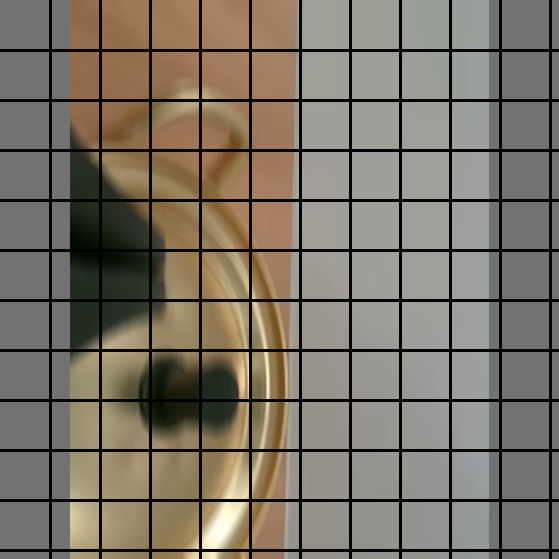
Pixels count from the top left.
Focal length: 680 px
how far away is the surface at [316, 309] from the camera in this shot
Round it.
17 in
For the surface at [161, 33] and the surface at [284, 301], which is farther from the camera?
the surface at [284, 301]
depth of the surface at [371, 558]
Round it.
16 in
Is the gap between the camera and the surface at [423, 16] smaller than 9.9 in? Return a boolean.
false
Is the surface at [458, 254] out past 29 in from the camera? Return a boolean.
false
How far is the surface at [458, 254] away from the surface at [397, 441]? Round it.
5 in
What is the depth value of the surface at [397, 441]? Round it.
16 in
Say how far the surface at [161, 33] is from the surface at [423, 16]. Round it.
6 in
